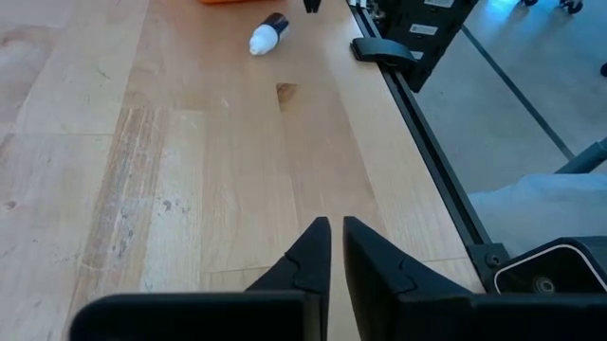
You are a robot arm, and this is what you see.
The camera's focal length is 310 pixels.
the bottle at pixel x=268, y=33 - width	1.7 centimeters
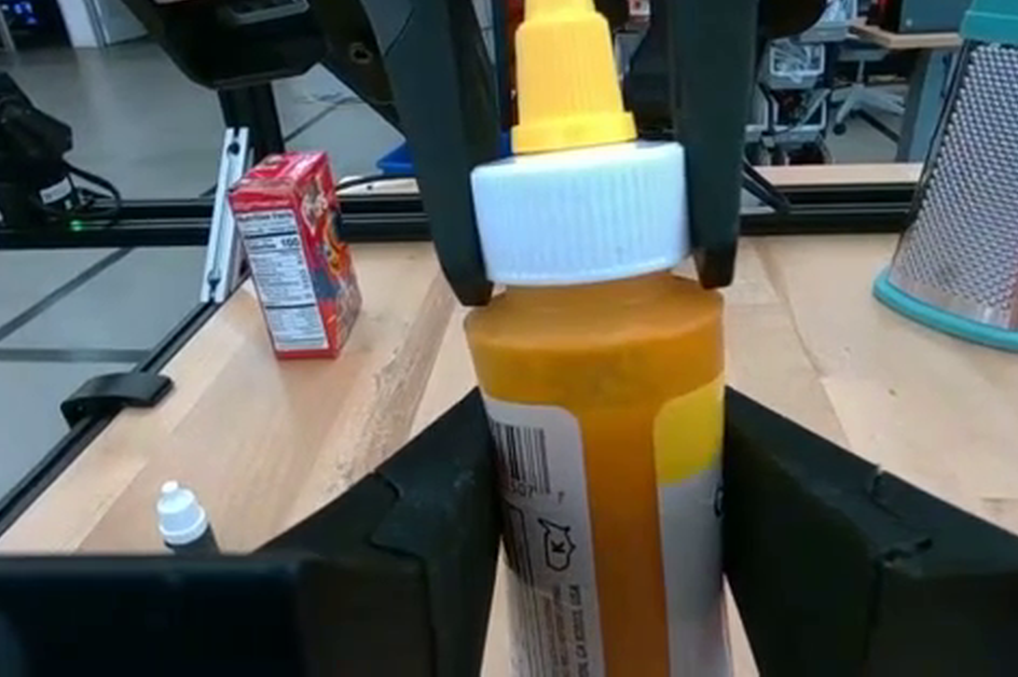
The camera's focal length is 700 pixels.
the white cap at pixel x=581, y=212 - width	1.5 centimeters
